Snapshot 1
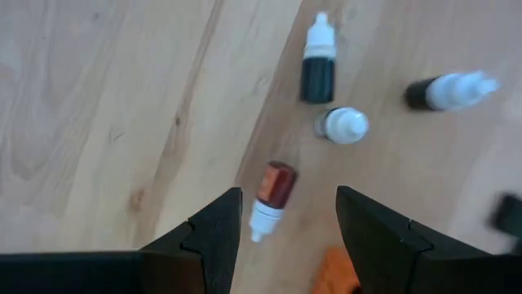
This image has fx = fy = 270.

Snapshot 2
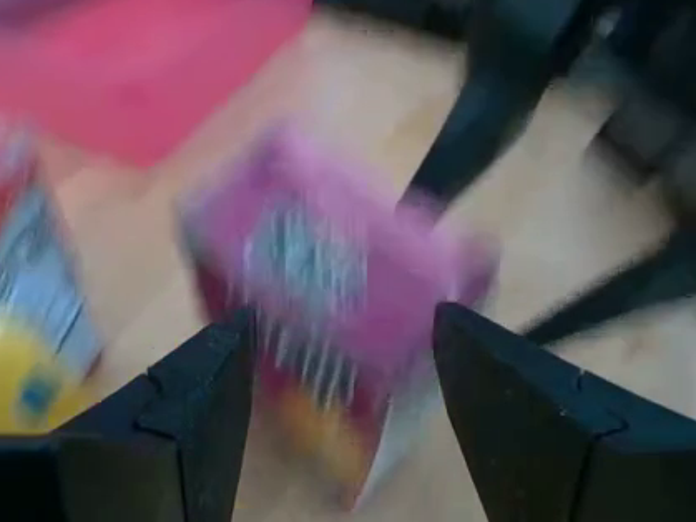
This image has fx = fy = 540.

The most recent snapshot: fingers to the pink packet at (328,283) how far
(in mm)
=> roughly 16 mm
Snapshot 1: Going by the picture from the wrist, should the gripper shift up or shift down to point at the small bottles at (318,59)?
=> up
